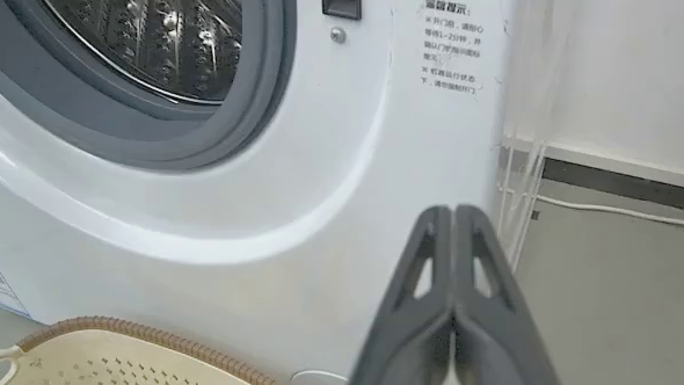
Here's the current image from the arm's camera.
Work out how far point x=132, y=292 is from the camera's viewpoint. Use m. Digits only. 0.587
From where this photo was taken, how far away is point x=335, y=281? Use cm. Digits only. 43.3
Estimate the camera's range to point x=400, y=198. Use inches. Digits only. 13.9
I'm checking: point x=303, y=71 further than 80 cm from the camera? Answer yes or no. No
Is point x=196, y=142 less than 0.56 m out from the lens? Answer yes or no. Yes
